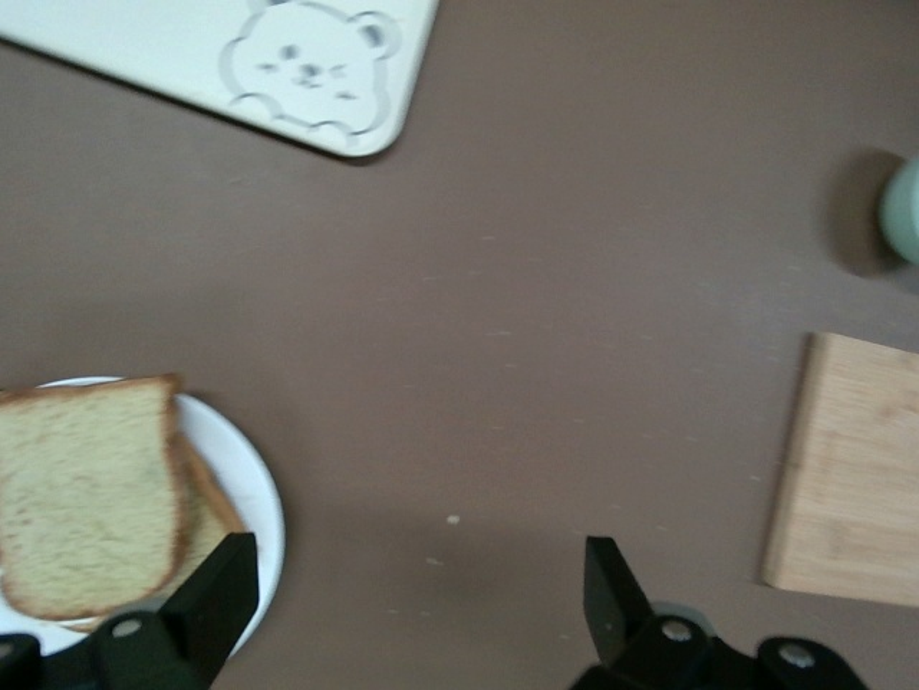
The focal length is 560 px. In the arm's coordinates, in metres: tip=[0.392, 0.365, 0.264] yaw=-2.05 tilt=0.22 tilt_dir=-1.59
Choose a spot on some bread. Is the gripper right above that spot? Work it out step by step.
Bread: at (94, 509)
Where the gripper would land: (376, 418)
Error right in the image: about -0.178 m
Error up in the image: about -0.043 m
Image right, in the arm's axes = (cos(yaw), sin(yaw)) = (cos(-2.05), sin(-2.05)) = (-0.461, -0.887)
Image up, in the arm's axes = (-sin(yaw), cos(yaw)) = (0.887, -0.461)
Move = error right * image right + error up * image up = -0.178 * (-0.461, -0.887) + (-0.043) * (0.887, -0.461) = (0.044, 0.178) m
Target = tip + move = (0.392, 0.365) + (0.044, 0.178) = (0.436, 0.543) m
Length of the move = sqrt(0.044^2 + 0.178^2) = 0.183 m
Lined up (within 0.02 m)? 0.183 >= 0.02, so no
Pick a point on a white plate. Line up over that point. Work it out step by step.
White plate: at (221, 444)
Where the gripper would land: (376, 418)
Error right in the image: about -0.108 m
Error up in the image: about -0.010 m
Image right, in the arm's axes = (cos(yaw), sin(yaw)) = (cos(-2.05), sin(-2.05)) = (-0.461, -0.887)
Image up, in the arm's axes = (-sin(yaw), cos(yaw)) = (0.887, -0.461)
Move = error right * image right + error up * image up = -0.108 * (-0.461, -0.887) + (-0.010) * (0.887, -0.461) = (0.041, 0.100) m
Target = tip + move = (0.392, 0.365) + (0.041, 0.100) = (0.433, 0.465) m
Length of the move = sqrt(0.041^2 + 0.100^2) = 0.108 m
Lined up before the move (within 0.02 m)? 0.108 >= 0.02, so no
